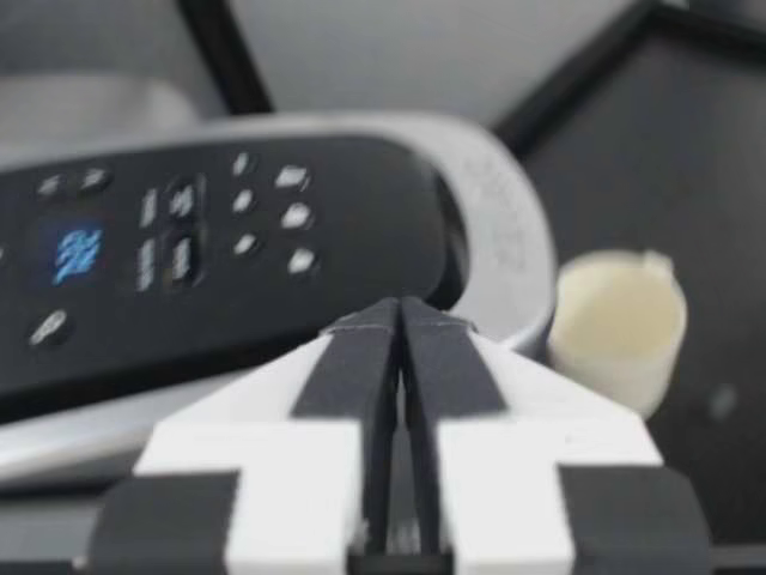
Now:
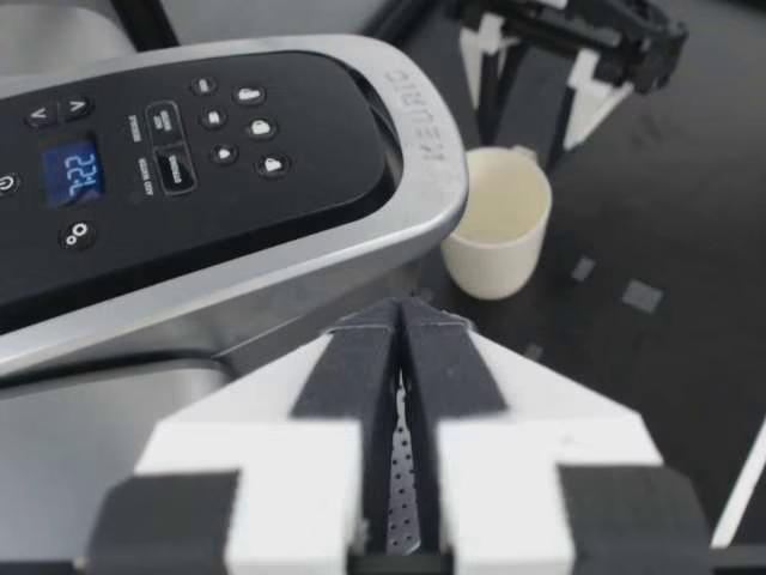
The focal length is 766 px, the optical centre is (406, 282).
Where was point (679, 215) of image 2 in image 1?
out of view
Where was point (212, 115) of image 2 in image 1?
[241, 199]
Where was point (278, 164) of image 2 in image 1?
[307, 262]
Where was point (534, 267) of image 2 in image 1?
[661, 396]
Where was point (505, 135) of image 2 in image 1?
[638, 243]
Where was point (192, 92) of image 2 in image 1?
[226, 172]
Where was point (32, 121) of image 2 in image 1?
[40, 195]
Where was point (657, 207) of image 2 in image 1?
out of view
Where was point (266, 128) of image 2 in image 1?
[303, 218]
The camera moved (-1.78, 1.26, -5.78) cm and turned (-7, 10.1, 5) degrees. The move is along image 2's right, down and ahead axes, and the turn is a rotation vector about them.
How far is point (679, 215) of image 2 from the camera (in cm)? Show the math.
Same point in image 1: out of view, so can't triangulate
Estimated depth ≈ 54.8 cm
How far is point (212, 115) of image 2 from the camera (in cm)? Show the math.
Same point in image 1: (241, 199)
Lens distortion: small
With the camera's turn undone = (241, 199) rotated by (7, -10.1, -5) degrees = (76, 117)
Parallax in x = 76 - 212 = -136 px
Pixels from centre = 76 - 406 = -330 px
Depth = (focal length · move right - pixels from centre · move ahead) / parallax = (766 · (-1.78) - (-330) · (-5.78)) / (-136) = (-1363.48 - 1907.4) / (-136) = -3270.88 / (-136) = 24.1 cm
